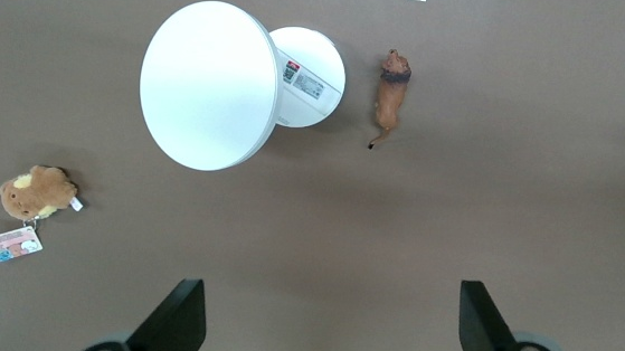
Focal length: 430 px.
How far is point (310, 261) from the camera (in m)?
0.59
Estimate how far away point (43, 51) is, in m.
0.53
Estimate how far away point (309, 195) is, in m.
0.57
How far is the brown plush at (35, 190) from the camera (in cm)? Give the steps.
Actual size ≈ 5.8 cm
Edges: (27, 174), (49, 215)
Size in pixels = sqrt((49 - 27)^2 + (215 - 174)^2) = 47 px
Distance from the camera = focal length * actual size / size in pixels = 430 * 5.8 / 47 = 53.1 cm
